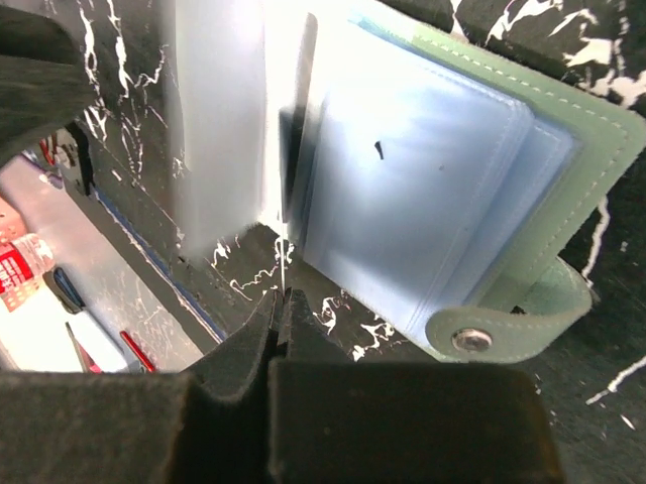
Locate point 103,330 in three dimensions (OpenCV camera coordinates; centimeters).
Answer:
(-33.4, 13.4, 64.9)

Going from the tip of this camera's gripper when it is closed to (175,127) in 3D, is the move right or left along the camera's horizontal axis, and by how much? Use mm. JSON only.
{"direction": "left", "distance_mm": 63}

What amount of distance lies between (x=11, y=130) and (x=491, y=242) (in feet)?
0.430

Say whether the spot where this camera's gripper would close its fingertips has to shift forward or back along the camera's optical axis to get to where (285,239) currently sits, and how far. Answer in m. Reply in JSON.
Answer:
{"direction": "forward", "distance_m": 0.055}

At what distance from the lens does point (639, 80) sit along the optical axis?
0.092 meters

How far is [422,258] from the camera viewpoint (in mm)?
141

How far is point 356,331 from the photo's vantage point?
20.1 cm

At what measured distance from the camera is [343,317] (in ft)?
0.666

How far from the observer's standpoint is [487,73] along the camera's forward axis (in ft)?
0.348

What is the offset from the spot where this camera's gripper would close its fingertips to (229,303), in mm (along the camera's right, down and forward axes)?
(-47, 20, 133)

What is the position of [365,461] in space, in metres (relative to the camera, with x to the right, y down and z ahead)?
(0.003, 0.015, 0.029)

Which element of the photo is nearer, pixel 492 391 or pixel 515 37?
pixel 492 391

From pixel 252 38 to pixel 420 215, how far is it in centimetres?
8.6

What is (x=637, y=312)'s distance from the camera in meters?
0.114

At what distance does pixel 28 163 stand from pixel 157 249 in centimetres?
26.0

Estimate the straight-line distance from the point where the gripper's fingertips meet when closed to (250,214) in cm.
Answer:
7.6

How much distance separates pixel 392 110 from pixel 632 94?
54 mm

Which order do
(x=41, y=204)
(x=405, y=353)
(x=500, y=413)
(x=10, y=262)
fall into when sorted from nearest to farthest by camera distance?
(x=500, y=413) < (x=405, y=353) < (x=41, y=204) < (x=10, y=262)

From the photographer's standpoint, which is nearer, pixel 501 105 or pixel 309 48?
pixel 501 105

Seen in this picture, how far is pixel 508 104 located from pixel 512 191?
0.071ft

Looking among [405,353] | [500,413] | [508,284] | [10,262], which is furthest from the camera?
[10,262]

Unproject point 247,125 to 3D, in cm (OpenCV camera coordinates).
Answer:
(-3.1, -4.8, 18.0)

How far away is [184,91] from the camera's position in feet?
0.665

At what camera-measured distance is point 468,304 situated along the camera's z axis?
0.138 m

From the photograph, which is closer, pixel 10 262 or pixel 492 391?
pixel 492 391

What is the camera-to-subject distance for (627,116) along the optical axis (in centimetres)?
9.6
